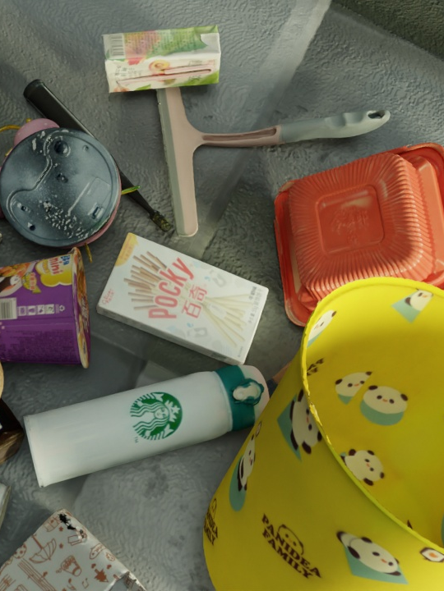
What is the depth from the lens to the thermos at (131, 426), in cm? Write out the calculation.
Edge pixels: (30, 452), (268, 392)
Real size across the line of sight ≈ 22.8 cm
Apparent size = √((268 - 30)² + (452 - 392)²) = 245 px
Focal length ≈ 750 px
Depth = focal length · real size / apparent size = 750 · 22.8 / 245 = 69.8 cm
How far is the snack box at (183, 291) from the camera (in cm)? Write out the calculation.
Edge pixels: (112, 272), (257, 329)
Real size across the line of sight ≈ 15.7 cm
Apparent size = √((257 - 112)² + (329 - 272)²) = 156 px
Depth = focal length · real size / apparent size = 750 · 15.7 / 156 = 75.5 cm
